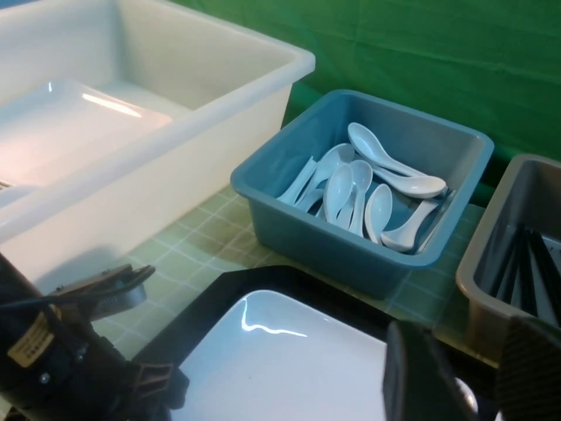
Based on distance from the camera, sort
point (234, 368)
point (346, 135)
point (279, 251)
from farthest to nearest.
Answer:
point (346, 135) → point (279, 251) → point (234, 368)

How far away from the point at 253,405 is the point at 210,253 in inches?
7.75

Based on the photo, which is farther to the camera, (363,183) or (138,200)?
(363,183)

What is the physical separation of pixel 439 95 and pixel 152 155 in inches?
15.53

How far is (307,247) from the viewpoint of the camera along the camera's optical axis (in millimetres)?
564

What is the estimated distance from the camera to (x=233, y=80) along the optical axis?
77.6 centimetres

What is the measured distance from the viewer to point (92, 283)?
0.351 metres

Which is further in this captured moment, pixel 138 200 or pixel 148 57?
pixel 148 57

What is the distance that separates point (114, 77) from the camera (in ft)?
3.023

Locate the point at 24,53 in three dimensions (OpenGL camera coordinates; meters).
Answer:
(-0.367, 0.225, -0.765)

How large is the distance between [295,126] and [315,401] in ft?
1.116

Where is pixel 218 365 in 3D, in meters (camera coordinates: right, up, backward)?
(-0.056, -0.138, -0.472)

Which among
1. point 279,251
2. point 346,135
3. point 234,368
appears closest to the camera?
point 234,368

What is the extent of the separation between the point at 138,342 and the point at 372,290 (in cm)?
24.2

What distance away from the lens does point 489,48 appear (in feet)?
2.094

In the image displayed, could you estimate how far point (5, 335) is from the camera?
0.955 ft

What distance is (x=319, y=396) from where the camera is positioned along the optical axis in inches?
18.04

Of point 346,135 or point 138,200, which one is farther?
point 346,135

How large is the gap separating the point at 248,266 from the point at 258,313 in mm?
79

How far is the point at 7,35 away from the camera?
2.395 feet

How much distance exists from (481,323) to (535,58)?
0.328m

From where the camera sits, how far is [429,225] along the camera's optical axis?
2.169 ft

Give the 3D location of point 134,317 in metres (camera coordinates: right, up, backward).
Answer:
(-0.143, -0.105, -0.514)
